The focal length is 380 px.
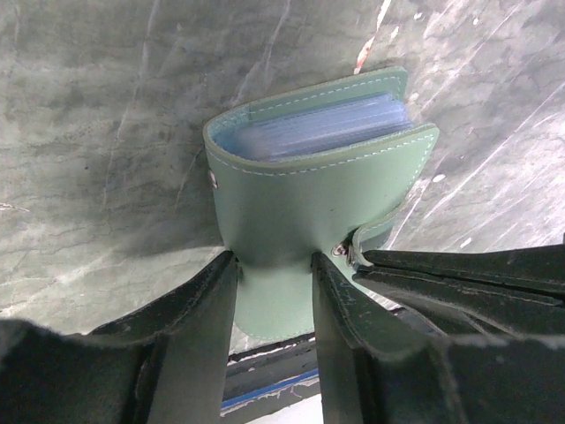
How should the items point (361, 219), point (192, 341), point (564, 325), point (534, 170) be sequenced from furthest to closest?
1. point (534, 170)
2. point (361, 219)
3. point (564, 325)
4. point (192, 341)

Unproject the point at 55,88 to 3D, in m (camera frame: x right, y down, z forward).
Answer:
(-0.054, -0.029, 0.091)

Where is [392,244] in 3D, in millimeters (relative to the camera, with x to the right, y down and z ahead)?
(66, 19, 227)

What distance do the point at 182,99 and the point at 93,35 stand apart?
26 mm

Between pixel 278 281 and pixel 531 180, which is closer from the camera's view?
pixel 278 281

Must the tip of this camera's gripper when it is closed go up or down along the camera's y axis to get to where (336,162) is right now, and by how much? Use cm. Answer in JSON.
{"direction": "up", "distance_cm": 3.3}

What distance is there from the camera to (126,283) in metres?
0.15

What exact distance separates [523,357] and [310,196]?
8.8cm

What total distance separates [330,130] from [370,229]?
0.04 meters

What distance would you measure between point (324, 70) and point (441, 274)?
0.253 ft

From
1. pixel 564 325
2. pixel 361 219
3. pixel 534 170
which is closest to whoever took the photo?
pixel 564 325

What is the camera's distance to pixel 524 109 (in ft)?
0.62

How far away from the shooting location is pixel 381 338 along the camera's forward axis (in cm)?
6.9

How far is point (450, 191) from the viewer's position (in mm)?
214

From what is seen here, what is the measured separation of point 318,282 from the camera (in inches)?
4.50

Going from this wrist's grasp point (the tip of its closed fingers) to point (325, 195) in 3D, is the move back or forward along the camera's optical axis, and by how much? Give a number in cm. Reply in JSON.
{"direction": "back", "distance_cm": 3.0}

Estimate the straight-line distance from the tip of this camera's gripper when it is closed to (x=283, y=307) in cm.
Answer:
2.7

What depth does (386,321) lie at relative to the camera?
8.1 cm

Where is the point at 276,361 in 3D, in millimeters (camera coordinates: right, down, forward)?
(-4, 106, 270)

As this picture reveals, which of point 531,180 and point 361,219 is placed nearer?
point 361,219

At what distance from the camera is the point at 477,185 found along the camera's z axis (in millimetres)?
223

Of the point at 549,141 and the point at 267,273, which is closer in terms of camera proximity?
the point at 267,273

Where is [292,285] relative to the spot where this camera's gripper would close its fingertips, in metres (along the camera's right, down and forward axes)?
(0.007, 0.011, 0.004)

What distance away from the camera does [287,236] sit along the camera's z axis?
5.11 inches

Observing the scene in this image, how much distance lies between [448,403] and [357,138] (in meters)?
0.10

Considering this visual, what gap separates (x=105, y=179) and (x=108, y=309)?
0.07 meters

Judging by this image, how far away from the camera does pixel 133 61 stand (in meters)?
0.09
